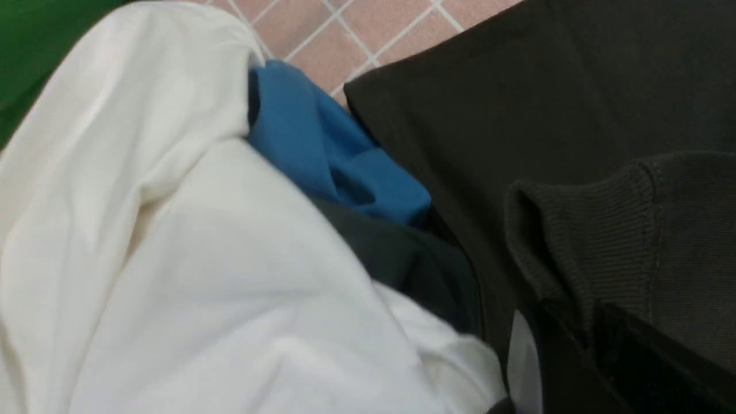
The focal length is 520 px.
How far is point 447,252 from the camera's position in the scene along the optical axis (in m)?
0.217

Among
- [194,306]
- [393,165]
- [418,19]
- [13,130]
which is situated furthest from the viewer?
[13,130]

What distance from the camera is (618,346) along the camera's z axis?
97 mm

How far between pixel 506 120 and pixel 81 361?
0.222 meters

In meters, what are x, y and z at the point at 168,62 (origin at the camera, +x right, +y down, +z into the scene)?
(-0.085, -0.064, 0.220)

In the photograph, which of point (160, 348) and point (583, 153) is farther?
point (583, 153)

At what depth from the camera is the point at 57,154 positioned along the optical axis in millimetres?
206

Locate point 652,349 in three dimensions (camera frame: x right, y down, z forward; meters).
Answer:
(0.048, 0.023, 0.088)

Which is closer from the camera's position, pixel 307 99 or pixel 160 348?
pixel 160 348

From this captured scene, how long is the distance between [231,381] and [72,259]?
0.072 m

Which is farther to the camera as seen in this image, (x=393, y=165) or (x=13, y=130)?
(x=13, y=130)

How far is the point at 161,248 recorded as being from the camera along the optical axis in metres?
0.172

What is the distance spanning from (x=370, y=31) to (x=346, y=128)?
68 mm

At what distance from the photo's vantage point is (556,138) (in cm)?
26.3

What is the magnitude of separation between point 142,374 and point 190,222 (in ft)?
0.222

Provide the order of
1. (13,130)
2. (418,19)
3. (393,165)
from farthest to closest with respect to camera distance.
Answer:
(13,130)
(418,19)
(393,165)

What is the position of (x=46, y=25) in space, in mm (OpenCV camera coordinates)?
(-215, -125, 346)

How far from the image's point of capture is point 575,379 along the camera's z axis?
88mm

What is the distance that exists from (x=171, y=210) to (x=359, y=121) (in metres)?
0.152

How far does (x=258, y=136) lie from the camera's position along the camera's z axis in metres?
0.217

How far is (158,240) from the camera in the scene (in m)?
0.172

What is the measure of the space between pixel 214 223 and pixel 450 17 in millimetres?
196

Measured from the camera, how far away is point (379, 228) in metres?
0.202
